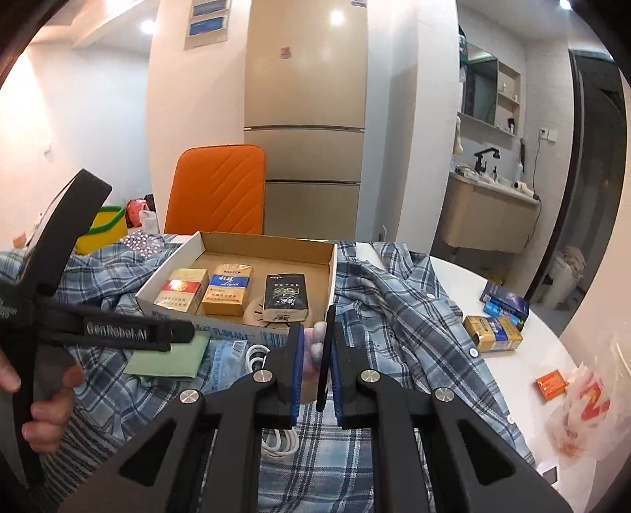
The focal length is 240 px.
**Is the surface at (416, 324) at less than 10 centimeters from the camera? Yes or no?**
no

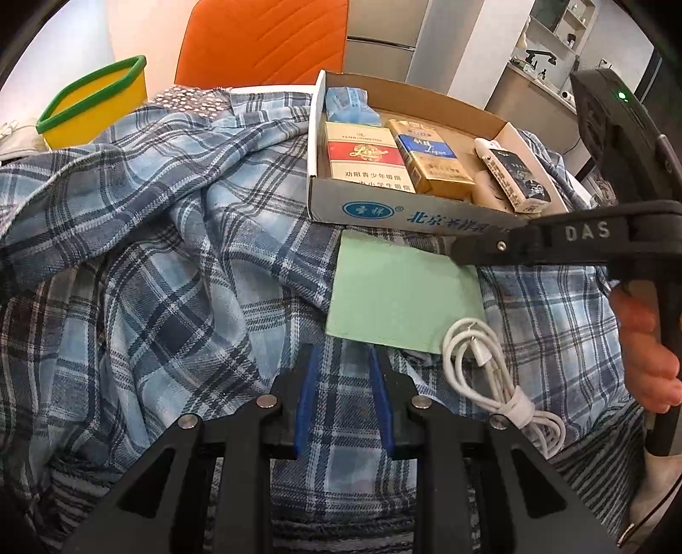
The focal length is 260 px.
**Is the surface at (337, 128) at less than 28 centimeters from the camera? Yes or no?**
yes

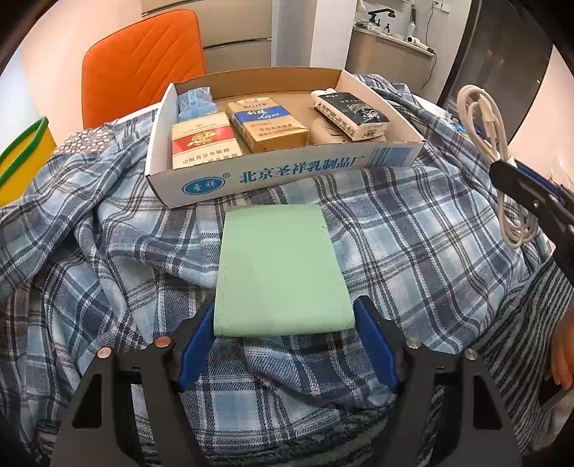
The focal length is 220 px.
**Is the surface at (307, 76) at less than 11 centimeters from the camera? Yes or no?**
no

